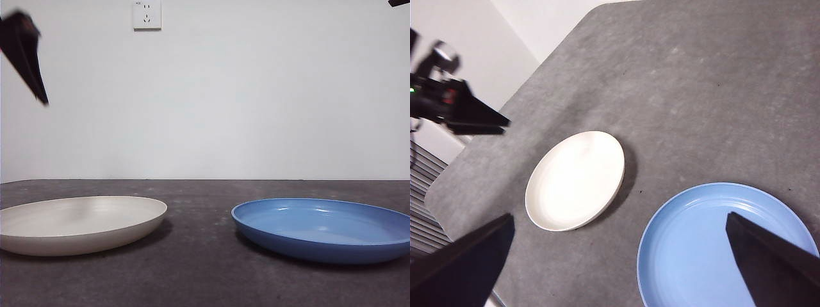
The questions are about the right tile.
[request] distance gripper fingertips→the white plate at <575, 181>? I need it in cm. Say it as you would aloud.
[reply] Forty-one centimetres.
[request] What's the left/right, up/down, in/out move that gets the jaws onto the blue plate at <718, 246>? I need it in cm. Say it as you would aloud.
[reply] Twelve centimetres to the right / sixteen centimetres down / nineteen centimetres forward.
